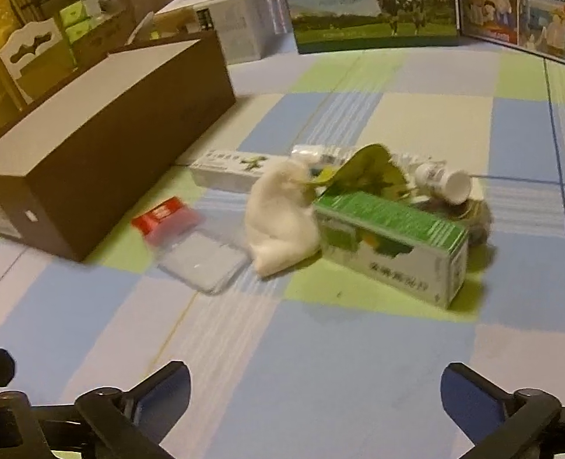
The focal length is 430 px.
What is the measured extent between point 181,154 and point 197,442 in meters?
0.375

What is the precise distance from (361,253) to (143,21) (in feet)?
4.310

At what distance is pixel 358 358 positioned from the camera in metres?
0.271

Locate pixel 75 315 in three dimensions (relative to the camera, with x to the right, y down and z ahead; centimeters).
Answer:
(-19.2, 7.5, 36.5)

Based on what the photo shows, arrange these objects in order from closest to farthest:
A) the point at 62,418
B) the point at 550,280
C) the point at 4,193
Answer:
the point at 62,418, the point at 550,280, the point at 4,193

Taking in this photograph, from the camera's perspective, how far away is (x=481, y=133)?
428 millimetres

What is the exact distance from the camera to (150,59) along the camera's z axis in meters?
0.624

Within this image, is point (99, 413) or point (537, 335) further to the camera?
point (537, 335)

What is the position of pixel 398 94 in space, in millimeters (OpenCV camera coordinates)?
(145, -175, 527)

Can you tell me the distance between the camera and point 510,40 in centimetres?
57.0

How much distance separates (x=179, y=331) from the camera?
325 millimetres

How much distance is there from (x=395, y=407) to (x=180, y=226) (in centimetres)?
25.9

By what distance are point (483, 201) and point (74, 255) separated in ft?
1.302

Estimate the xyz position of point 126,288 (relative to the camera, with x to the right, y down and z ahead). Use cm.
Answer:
(-14.2, 5.1, 37.6)

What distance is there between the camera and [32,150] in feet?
1.856

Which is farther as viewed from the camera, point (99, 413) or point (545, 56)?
point (545, 56)

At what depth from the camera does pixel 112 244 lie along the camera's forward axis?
433 mm

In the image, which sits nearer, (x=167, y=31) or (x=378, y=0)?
(x=378, y=0)

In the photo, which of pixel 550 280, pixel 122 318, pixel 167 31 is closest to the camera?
pixel 550 280

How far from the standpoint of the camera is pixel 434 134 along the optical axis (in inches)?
17.46

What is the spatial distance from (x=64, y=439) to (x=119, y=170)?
414mm

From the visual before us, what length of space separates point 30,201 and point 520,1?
68.2 cm

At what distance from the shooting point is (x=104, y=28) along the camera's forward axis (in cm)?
128.6
